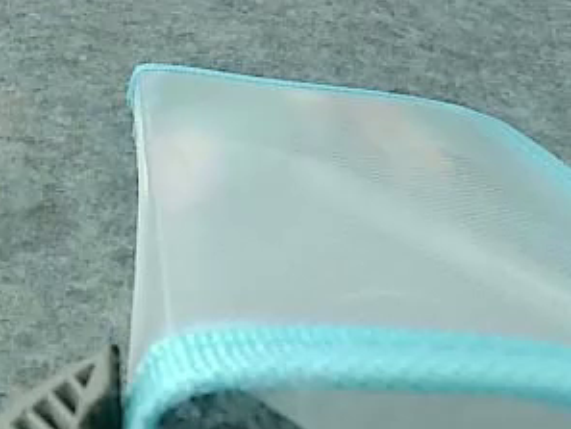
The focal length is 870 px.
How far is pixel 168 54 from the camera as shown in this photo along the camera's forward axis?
367 mm

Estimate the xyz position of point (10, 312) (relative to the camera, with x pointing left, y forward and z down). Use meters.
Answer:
(0.085, 0.262, 0.030)

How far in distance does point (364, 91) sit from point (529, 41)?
0.09 meters

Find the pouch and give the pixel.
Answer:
(418, 249)

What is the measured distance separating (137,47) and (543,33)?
7.39 inches

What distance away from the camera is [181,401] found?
10.8 centimetres

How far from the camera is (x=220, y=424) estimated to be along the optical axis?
0.354ft

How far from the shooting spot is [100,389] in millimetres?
113

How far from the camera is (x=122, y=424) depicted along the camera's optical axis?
4.49 inches

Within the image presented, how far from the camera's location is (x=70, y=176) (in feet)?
1.01

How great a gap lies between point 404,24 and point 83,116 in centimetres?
15.9

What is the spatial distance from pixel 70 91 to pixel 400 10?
0.537 feet

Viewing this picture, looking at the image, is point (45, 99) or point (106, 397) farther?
point (45, 99)

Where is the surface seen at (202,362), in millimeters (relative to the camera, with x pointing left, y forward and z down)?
(10, 107, 18)

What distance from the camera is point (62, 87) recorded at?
342mm

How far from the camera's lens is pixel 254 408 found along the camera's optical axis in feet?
0.36
